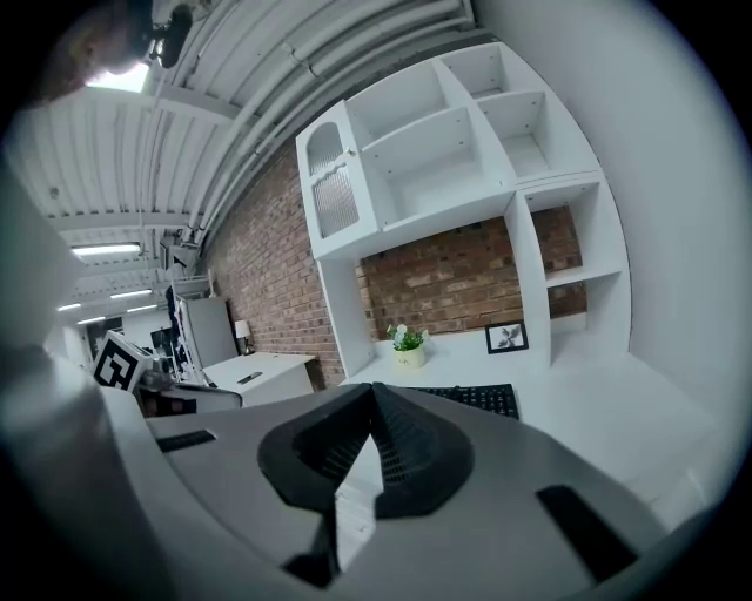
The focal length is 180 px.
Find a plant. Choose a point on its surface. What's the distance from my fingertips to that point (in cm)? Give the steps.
Where the fingertips would meet: at (366, 382), depth ≈ 10.7 cm
Plant: at (405, 340), depth ≈ 65.3 cm
Forward = object depth - fingertip depth = 65.3 - 10.7 = 54.6 cm
Right of the fingertips ≈ 11.3 cm
Down from the fingertips ≈ 10.6 cm
Straight-line distance = sqrt(forward^2 + right^2 + down^2) = sqrt(54.6^2 + 11.3^2 + 10.6^2) = 56.8 cm
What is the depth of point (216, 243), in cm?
205.3
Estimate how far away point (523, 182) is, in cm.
32.9
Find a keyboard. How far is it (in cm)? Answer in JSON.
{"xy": [497, 399], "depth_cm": 32.1}
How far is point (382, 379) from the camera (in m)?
0.629
